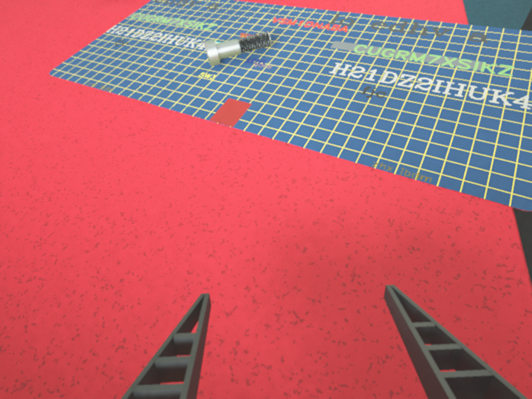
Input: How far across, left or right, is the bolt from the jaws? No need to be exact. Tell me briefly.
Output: 39 mm left or so.
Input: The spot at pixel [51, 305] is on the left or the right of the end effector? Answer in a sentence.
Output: It's left for the spot at pixel [51, 305].
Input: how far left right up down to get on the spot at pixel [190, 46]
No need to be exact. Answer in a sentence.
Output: Translate 97 mm left and 80 mm up.
